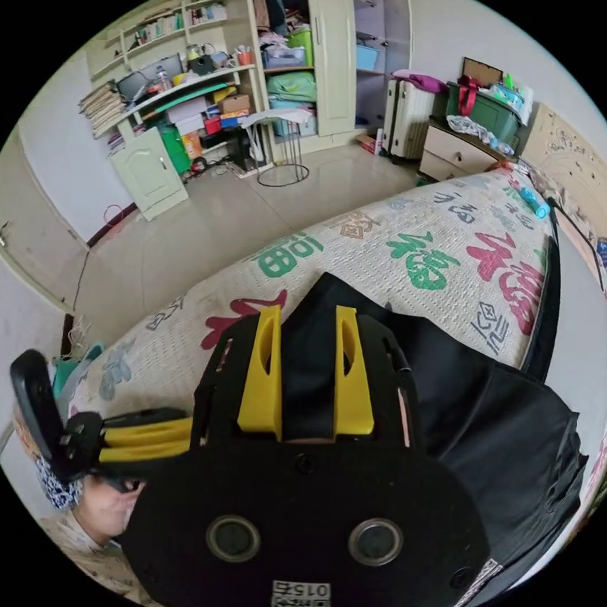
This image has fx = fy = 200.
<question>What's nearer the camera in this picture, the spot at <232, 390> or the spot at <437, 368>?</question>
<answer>The spot at <232, 390>.</answer>
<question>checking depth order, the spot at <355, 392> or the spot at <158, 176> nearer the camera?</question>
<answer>The spot at <355, 392>.</answer>
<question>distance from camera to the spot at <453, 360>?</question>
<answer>About 16.6 centimeters.</answer>
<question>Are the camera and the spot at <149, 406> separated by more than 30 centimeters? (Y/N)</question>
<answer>N.</answer>
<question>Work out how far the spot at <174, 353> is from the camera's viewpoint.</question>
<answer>About 20.8 centimeters.</answer>
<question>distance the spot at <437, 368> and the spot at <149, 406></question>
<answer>About 32.9 centimeters.</answer>
